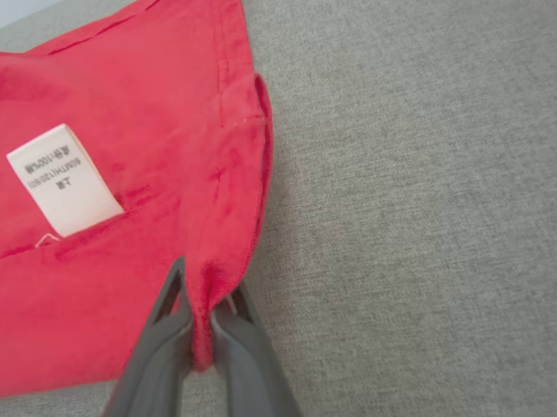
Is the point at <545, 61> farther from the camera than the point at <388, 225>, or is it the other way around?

The point at <545, 61>.

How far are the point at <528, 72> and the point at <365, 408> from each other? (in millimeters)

142mm.

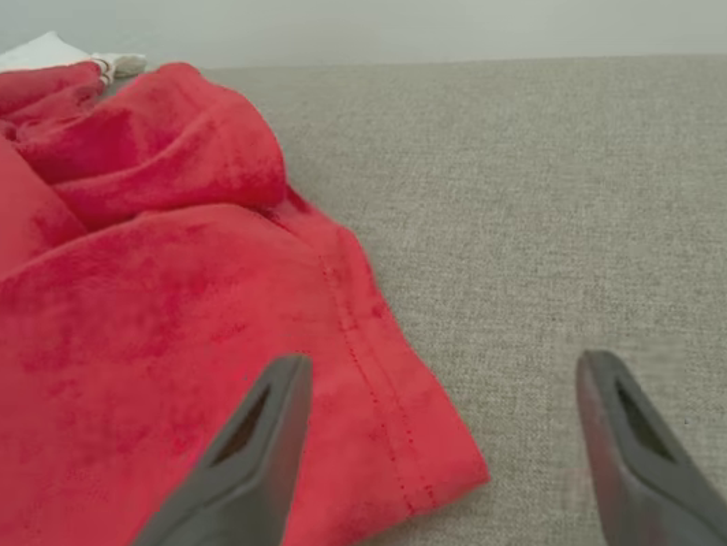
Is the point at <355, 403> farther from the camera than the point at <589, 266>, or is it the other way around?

The point at <589, 266>.

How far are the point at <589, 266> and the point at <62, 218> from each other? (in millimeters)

151mm.

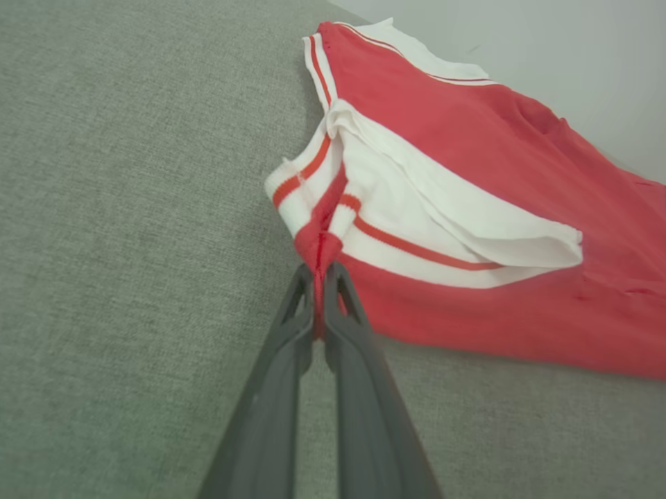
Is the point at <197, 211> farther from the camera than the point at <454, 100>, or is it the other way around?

The point at <454, 100>.

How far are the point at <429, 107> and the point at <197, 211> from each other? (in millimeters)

192mm.

